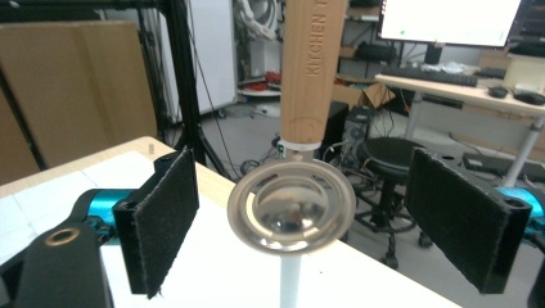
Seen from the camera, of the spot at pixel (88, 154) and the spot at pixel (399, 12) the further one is the spot at pixel (88, 154).
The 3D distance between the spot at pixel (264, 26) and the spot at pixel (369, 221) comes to 243 centimeters.
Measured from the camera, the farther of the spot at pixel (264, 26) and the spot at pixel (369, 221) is the spot at pixel (264, 26).
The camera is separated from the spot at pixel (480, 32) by 131 centimeters.
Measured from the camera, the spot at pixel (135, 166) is 70 centimeters away.
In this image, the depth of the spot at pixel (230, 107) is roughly 322 centimeters.
